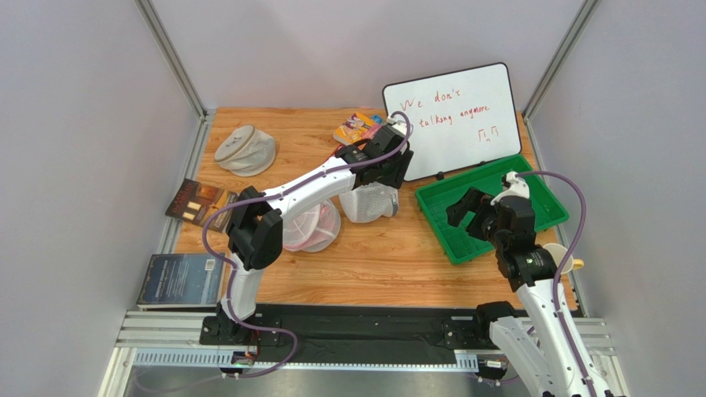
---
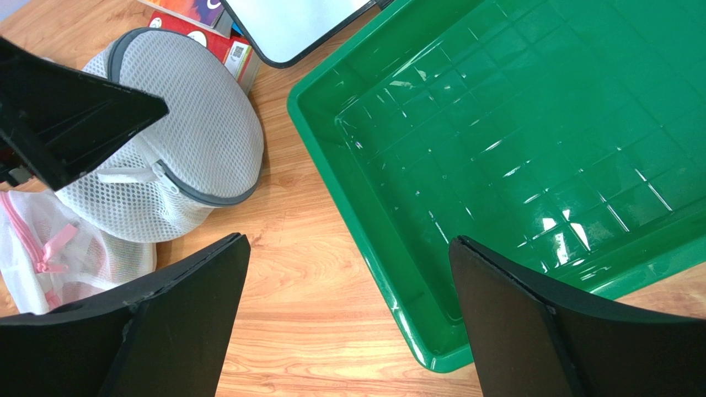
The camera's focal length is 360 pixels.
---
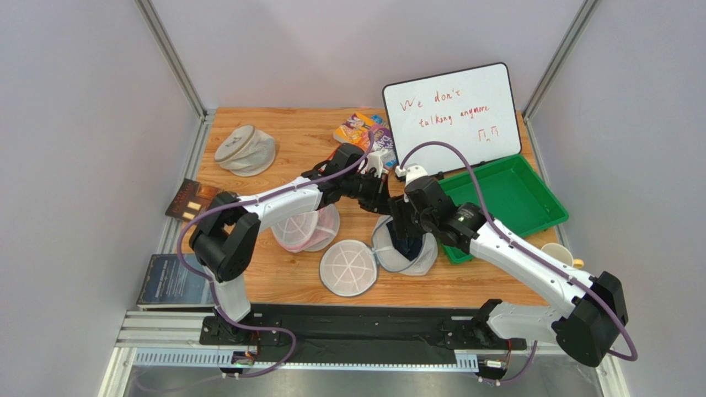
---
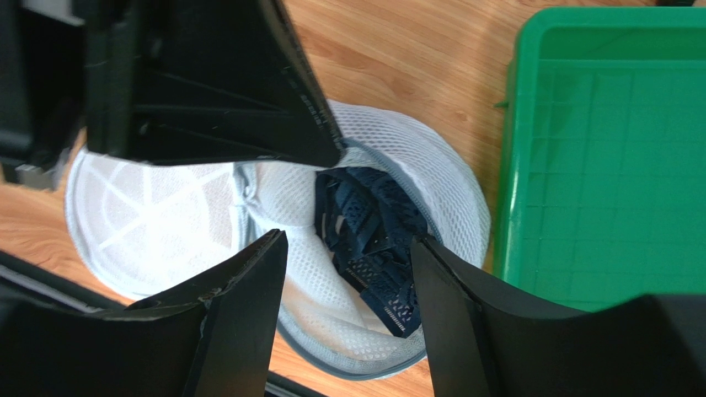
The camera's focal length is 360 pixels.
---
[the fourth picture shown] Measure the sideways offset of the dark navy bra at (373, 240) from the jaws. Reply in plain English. I'd say 1.4 centimeters right.
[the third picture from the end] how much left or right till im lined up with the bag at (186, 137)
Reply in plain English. About 13.0 centimeters left.
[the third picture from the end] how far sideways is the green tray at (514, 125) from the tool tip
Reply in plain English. Best guess: 13.1 centimeters right.
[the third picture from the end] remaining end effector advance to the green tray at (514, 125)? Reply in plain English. That'd be 14.0 centimeters.
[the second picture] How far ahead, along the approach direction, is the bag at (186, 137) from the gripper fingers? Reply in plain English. 13.6 centimeters from the fingertips.
